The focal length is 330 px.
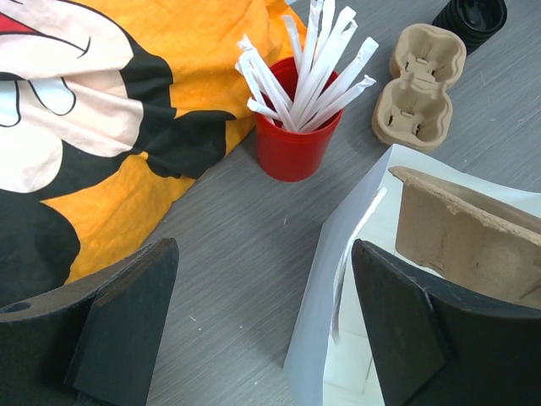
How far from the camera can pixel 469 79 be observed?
573 millimetres

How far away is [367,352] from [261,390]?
15.0 centimetres

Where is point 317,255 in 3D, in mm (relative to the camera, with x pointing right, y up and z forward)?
(61, -66, 440)

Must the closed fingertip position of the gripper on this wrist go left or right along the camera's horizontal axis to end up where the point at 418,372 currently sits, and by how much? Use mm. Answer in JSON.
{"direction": "right", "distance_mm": 41}

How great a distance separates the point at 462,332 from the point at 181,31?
38.1 cm

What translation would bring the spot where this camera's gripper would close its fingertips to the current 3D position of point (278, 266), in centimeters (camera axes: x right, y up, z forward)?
(1.4, -6.9, 32.8)

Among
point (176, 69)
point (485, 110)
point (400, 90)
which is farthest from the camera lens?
point (485, 110)

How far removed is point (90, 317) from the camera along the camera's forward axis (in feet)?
0.25

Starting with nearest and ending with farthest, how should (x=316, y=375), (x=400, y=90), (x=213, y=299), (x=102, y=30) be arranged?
(x=316, y=375)
(x=102, y=30)
(x=213, y=299)
(x=400, y=90)

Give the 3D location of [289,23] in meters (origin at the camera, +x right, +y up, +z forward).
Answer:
(0.020, 0.195, 0.354)

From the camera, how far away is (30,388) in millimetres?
61

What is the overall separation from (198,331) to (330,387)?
0.627 feet

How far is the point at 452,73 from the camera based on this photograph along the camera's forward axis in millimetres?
496

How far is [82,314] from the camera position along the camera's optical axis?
7.4cm

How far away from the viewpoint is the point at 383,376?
0.11 m

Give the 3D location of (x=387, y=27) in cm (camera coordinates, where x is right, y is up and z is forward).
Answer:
(21.2, 32.3, 59.9)

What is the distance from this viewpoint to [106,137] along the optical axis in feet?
1.13

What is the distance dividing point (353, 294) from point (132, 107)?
36.8cm

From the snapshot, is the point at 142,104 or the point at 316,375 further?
the point at 142,104

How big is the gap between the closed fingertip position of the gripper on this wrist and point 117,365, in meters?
0.07

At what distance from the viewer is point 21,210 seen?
0.33 meters

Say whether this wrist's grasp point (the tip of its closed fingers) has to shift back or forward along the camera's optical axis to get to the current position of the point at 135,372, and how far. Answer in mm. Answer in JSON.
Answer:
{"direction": "back", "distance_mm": 46}

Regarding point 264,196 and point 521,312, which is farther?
point 264,196

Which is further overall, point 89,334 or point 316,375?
point 316,375

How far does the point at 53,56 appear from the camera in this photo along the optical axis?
0.30 meters

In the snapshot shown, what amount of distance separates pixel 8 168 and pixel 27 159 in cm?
1.8

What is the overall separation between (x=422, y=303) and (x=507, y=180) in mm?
559
